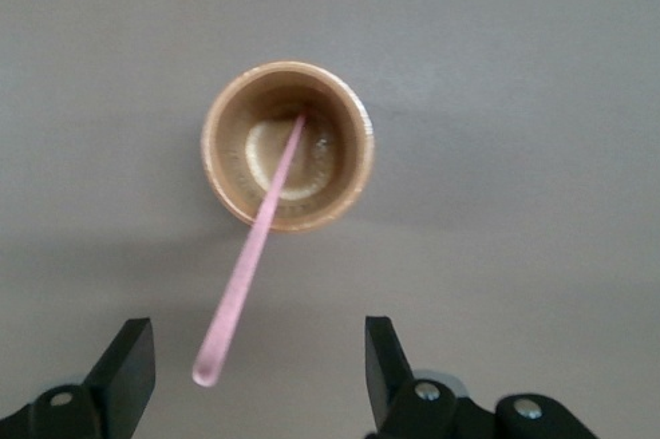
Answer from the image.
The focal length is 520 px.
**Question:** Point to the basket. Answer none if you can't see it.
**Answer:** none

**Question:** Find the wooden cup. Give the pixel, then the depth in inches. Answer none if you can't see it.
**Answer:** (359, 150), 9.4 inches

